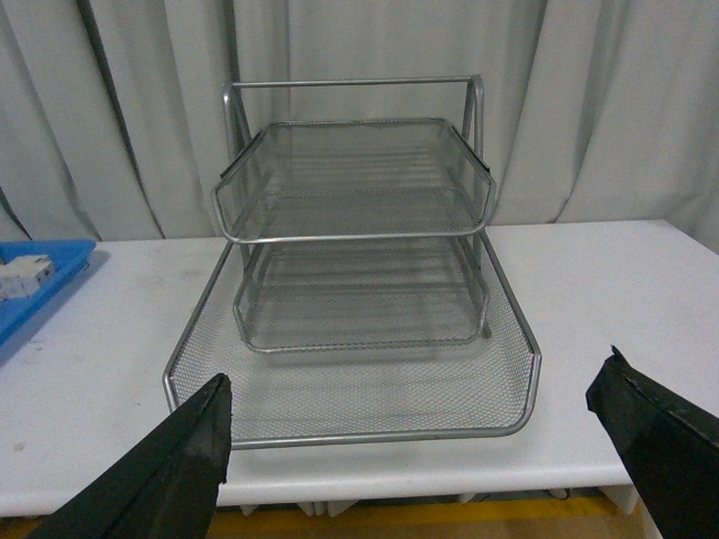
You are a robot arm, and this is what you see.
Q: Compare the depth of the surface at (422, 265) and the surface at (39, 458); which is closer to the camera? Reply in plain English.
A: Weighing the surface at (422, 265) against the surface at (39, 458) for camera distance, the nearer is the surface at (39, 458).
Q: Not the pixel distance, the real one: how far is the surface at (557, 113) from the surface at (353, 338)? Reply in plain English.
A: distance from the surface at (557, 113) to the surface at (353, 338) is roughly 0.46 metres
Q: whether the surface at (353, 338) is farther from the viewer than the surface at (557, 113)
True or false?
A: false
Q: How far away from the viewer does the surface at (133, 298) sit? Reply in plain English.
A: The range from the camera to the surface at (133, 298) is 0.63 metres.
